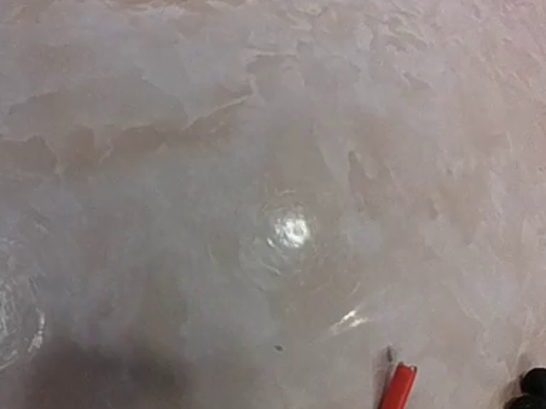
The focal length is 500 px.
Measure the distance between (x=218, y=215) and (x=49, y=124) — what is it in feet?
0.17

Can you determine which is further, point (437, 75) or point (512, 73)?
point (512, 73)

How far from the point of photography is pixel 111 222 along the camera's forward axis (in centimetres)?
12.0

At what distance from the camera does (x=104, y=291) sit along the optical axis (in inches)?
4.49

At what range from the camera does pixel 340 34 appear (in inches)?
7.05

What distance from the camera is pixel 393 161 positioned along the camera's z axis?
0.556 feet

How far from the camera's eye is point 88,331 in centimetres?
10.9

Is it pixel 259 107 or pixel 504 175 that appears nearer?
pixel 259 107

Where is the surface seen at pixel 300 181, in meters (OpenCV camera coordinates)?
(0.008, -0.007, 0.150)

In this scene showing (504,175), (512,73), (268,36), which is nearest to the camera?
(268,36)

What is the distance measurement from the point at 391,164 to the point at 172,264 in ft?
0.28

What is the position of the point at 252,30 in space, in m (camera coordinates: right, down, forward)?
(-0.007, -0.058, 0.161)

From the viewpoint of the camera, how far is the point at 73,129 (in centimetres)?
12.3

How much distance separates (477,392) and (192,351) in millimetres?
101

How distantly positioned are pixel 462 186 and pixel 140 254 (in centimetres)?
12.3

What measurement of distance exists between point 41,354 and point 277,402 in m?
0.06

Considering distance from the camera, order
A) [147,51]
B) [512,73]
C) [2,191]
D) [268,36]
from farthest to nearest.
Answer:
[512,73]
[268,36]
[147,51]
[2,191]

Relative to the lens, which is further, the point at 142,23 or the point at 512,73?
the point at 512,73

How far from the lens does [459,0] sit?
231 mm

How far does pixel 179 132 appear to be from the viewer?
0.14 metres

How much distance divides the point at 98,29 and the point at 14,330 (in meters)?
0.09

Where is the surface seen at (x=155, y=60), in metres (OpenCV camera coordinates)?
(-0.034, -0.043, 0.141)

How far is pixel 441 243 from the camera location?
6.60 inches
